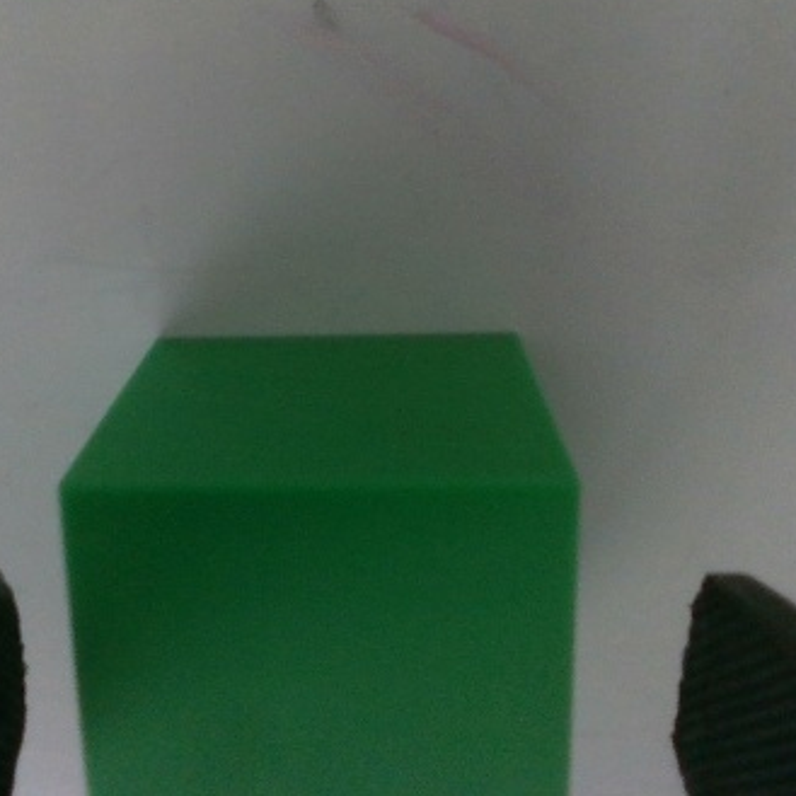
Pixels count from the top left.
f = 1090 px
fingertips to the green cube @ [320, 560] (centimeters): 1
